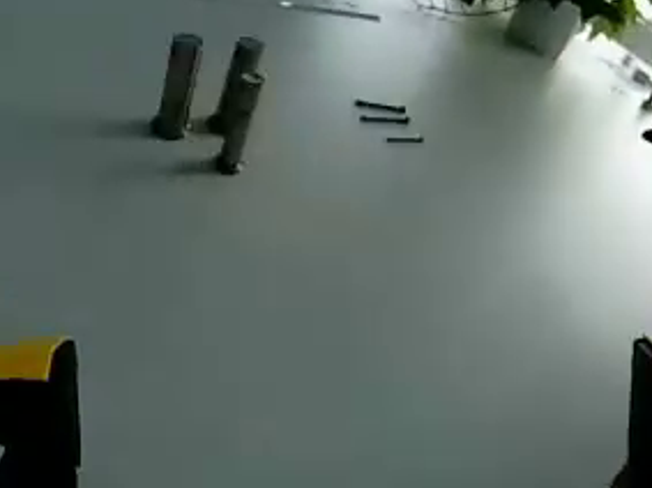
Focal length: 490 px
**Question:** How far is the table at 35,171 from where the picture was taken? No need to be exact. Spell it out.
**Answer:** two hundred fifty-five millimetres

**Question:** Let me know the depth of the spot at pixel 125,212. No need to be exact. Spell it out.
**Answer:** two hundred sixty-three millimetres

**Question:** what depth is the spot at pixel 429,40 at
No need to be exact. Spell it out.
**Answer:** eight hundred forty-six millimetres

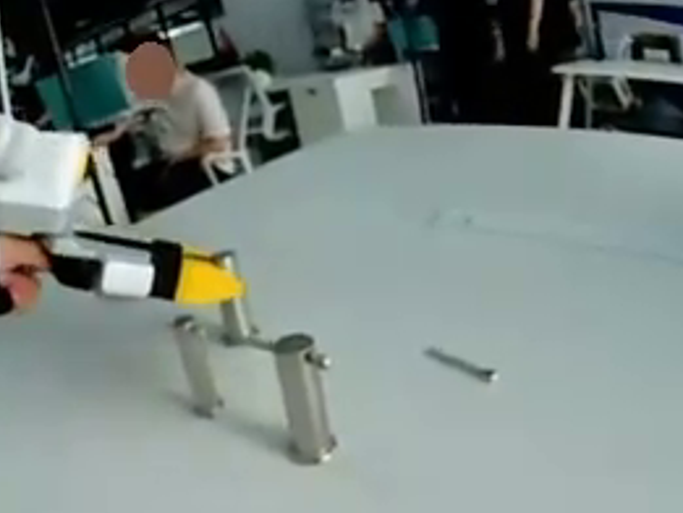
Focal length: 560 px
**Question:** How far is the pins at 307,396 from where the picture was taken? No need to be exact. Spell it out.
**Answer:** two hundred fifty-five millimetres

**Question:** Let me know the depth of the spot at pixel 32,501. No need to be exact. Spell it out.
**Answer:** two hundred fifty millimetres

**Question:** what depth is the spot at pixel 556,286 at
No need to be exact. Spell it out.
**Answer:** four hundred seventeen millimetres

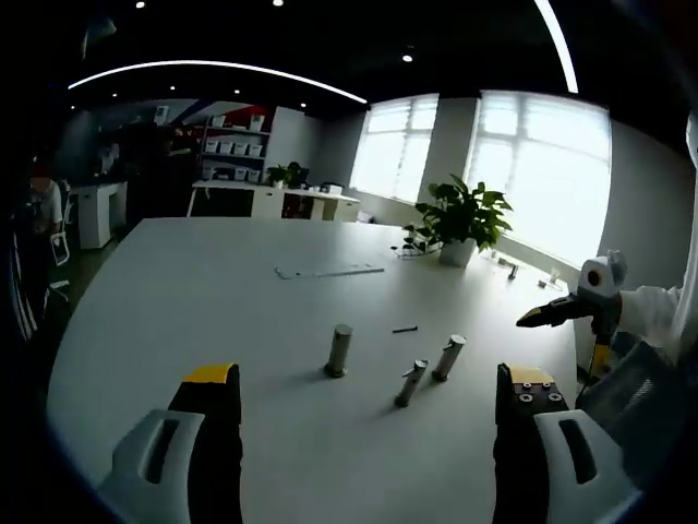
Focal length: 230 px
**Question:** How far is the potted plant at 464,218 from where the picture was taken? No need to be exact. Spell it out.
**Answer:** eight hundred twenty millimetres

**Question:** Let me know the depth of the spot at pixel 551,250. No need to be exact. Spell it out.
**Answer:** one thousand seven hundred sixty-nine millimetres

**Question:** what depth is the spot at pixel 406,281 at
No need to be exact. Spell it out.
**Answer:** six hundred millimetres

